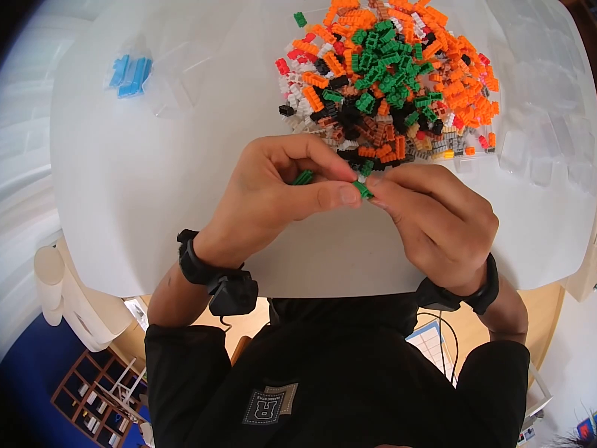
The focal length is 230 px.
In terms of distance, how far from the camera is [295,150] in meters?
0.158

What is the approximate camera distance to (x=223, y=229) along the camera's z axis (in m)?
0.165

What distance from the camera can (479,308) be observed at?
0.159m

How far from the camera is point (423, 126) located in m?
0.162

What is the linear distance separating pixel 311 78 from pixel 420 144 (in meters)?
0.113

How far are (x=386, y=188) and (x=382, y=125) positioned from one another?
0.065 metres

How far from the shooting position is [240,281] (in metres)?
0.192

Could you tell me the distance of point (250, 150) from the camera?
6.33 inches

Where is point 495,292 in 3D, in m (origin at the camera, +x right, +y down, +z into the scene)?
(0.192, 0.070, 0.156)

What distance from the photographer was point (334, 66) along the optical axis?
0.143m

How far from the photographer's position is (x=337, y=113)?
0.163 metres

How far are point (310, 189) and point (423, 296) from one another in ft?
0.546

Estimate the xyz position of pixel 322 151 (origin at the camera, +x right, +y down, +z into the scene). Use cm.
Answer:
(1.6, -5.1, 15.4)

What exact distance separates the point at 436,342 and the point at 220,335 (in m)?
1.430

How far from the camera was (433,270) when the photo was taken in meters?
0.145

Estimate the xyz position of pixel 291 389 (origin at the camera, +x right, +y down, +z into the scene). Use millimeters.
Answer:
(-13, 194, 218)
